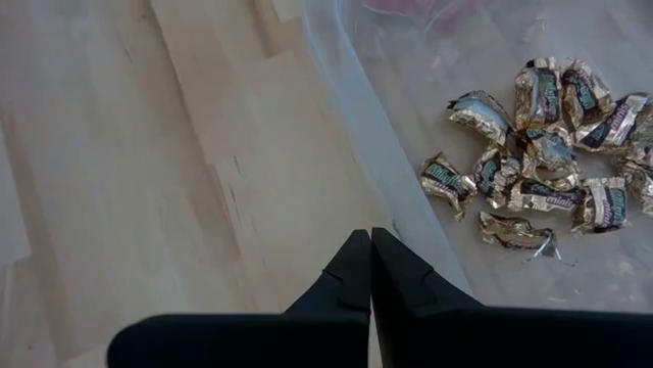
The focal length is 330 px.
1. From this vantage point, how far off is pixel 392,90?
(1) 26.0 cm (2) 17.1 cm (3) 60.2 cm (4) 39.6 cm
1
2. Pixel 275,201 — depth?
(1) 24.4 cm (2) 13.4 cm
1
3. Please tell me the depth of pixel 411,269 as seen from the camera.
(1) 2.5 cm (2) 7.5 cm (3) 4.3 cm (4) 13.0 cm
2
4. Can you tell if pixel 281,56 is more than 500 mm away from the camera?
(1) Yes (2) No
2
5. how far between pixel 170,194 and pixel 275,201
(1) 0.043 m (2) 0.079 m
2
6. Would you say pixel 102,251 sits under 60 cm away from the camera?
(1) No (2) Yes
2
